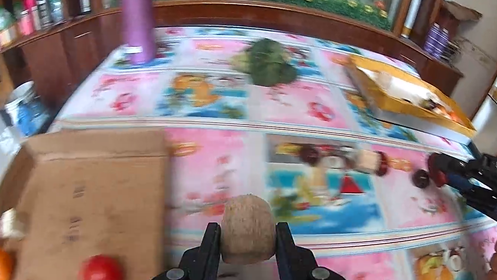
How wide is the round tan fruit from the gripper's point of view?
=> 2.7 cm
What depth would a depth sensor at the camera report for the red tomato?
=> 12.8 cm
Please tell me whether the green leafy vegetable or the round tan fruit is farther from the camera.
=> the green leafy vegetable
Looking at this photo, is the purple bottle or the flat cardboard sheet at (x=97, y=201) farther from where the picture was taken?
=> the purple bottle
